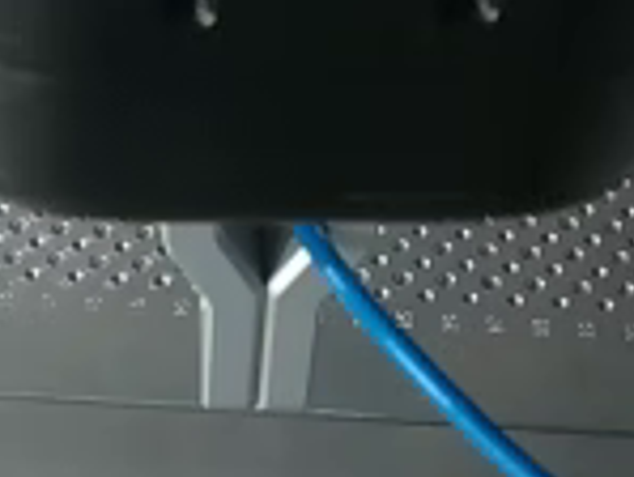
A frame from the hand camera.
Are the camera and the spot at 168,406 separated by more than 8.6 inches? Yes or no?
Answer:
Yes.
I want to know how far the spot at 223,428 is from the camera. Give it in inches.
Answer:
Somewhere near 21.0 inches.
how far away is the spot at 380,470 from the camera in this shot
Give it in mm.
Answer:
Estimated at 527 millimeters.
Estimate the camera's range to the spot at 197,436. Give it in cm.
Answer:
The depth is 52.8 centimeters.
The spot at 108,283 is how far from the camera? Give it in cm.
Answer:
Around 58.0 centimeters.
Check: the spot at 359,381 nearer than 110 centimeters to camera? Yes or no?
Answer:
Yes.
